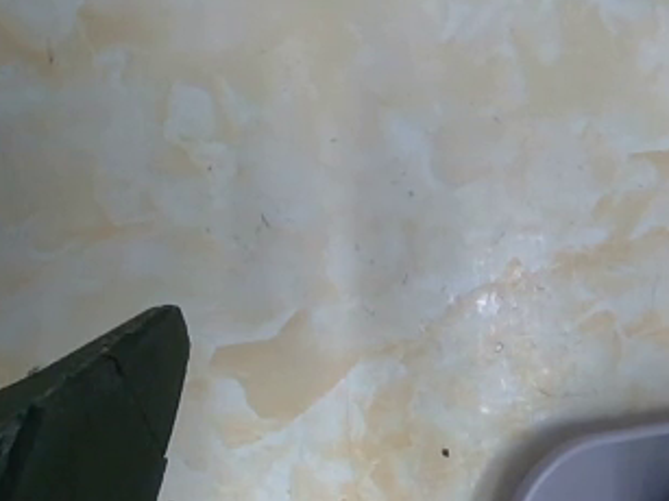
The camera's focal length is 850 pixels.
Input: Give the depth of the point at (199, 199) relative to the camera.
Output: The point at (199, 199) sits about 9.9 in away.
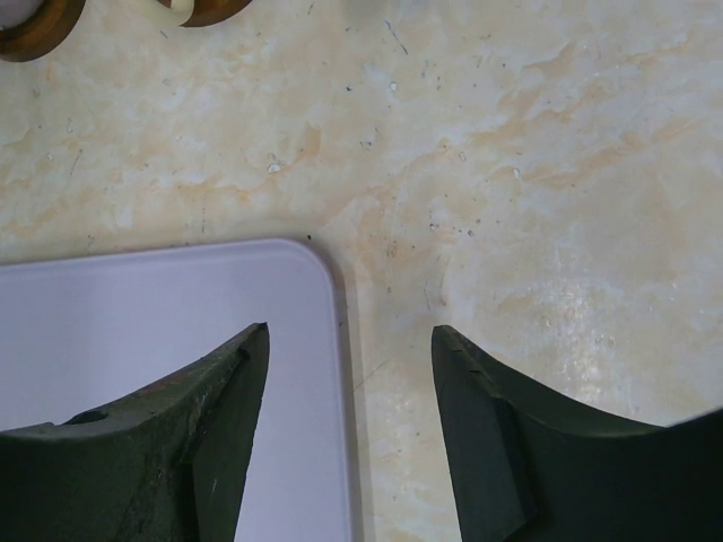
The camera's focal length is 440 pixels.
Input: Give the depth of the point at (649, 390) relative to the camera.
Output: The point at (649, 390) sits about 8.6 in away.
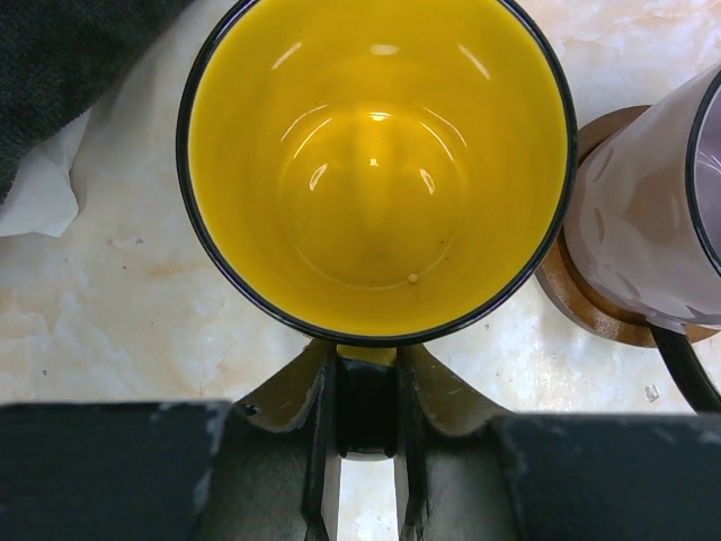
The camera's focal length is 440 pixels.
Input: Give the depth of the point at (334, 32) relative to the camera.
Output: The point at (334, 32) sits about 4.6 in away.
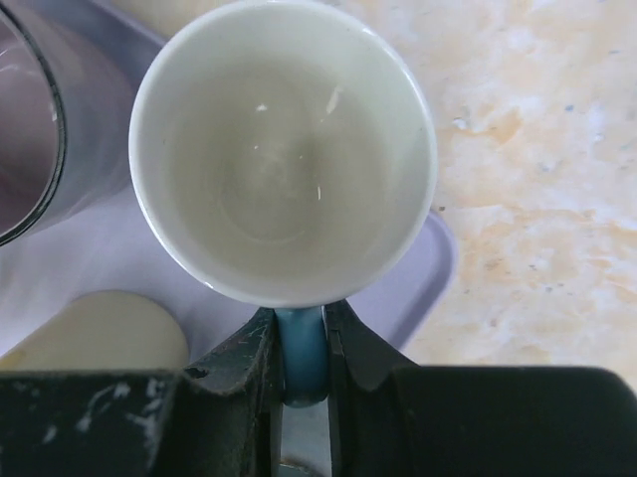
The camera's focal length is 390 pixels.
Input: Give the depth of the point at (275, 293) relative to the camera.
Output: The point at (275, 293) sits about 3.9 in away.
